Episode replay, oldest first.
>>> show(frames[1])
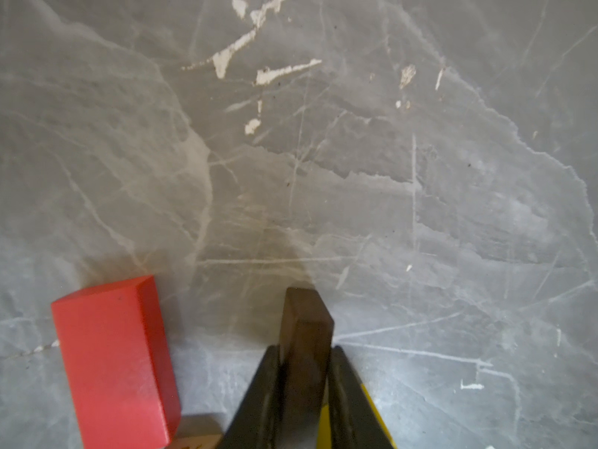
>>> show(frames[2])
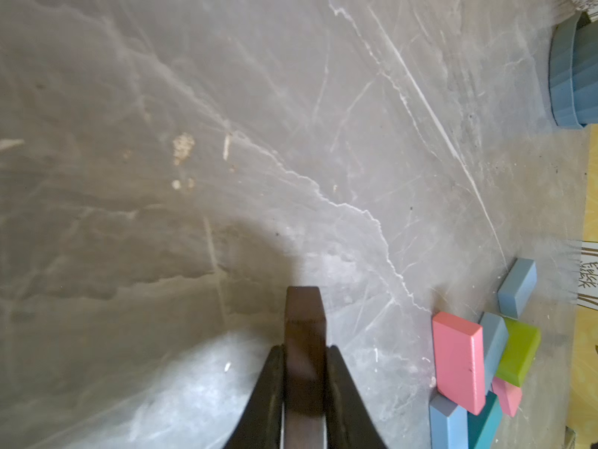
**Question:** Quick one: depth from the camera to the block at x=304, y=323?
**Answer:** 8.3 centimetres

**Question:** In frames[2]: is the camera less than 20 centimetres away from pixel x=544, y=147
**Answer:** no

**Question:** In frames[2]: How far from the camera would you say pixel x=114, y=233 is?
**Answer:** 8.2 centimetres

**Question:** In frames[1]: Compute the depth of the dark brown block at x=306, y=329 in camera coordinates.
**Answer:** 8.4 centimetres

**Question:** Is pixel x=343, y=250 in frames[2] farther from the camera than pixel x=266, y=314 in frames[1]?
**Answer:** yes

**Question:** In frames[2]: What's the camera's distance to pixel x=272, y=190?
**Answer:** 11.1 centimetres

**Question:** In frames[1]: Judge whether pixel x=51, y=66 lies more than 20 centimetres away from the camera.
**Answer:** no

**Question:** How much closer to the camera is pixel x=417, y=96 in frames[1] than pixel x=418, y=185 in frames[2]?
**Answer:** 5.7 centimetres

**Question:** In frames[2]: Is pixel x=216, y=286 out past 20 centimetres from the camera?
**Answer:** no

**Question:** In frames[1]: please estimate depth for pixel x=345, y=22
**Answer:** 10.8 centimetres

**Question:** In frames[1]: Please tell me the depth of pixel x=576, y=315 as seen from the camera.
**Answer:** 13.7 centimetres

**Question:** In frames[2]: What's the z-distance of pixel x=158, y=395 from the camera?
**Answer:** 9.2 centimetres

